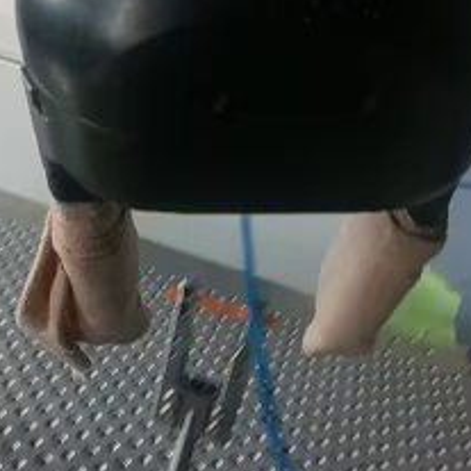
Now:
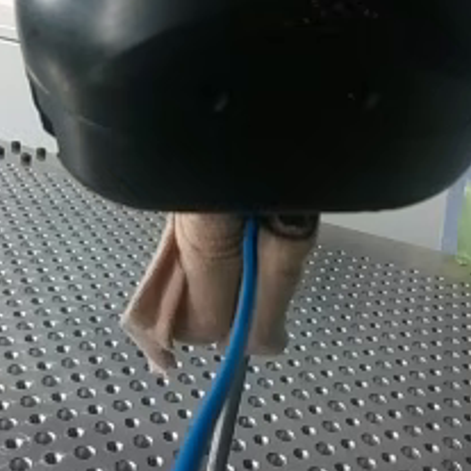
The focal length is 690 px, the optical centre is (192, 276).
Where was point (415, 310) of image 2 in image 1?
[339, 382]
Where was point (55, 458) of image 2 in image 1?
out of view
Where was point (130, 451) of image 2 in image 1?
out of view
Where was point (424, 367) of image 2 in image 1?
[343, 448]
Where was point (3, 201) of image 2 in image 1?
out of view
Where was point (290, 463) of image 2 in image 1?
out of view
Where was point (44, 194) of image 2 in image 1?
out of view
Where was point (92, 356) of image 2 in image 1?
[31, 439]
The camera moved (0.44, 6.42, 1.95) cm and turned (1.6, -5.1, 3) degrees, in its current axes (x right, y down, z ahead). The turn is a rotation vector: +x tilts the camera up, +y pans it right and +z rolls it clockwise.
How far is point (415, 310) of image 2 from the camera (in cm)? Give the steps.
Match in image 1: (339, 382)
Lens distortion: small
Corrected for the turn = (339, 382) rotated by (-1.6, 5.1, -3) degrees = (412, 395)
Shift in y = 395 − 310 = 85 px
Pixels from centre = 395 − 276 = 119 px
Depth = (focal length × move down − pixels from centre × move ahead) ÷ shift = (690 × 6.42 − 119 × 1.95) ÷ 85 = (4429.8 − 232.05) ÷ 85 = 4197.75 ÷ 85 = 49.4 cm
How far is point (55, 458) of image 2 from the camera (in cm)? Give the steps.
Match in image 1: out of view, so can't triangulate
Depth ≈ 30.8 cm
